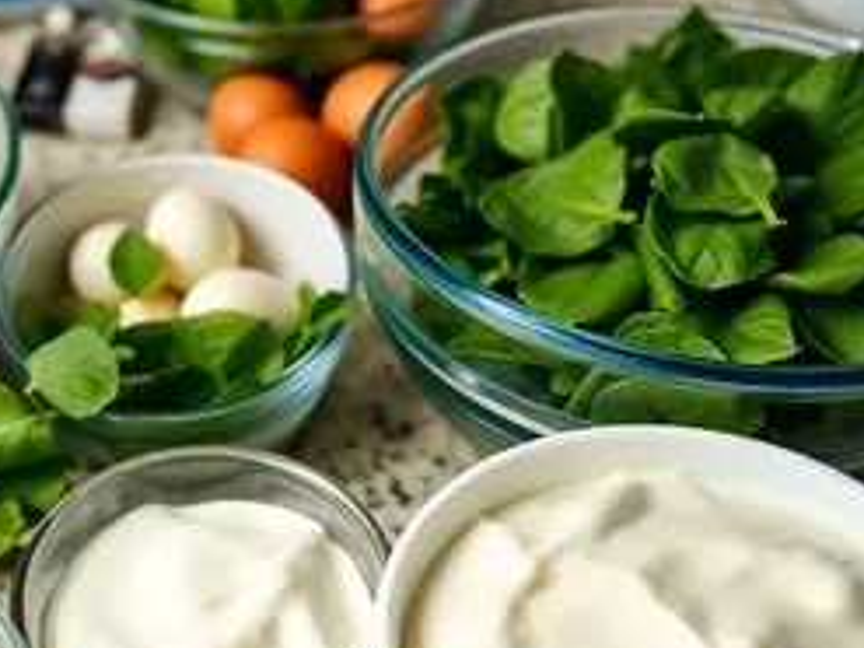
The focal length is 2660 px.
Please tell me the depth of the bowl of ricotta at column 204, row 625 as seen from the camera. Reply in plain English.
Roughly 716mm from the viewpoint.
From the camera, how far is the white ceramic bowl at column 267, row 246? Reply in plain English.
Its depth is about 836mm.
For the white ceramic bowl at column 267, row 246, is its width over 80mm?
yes
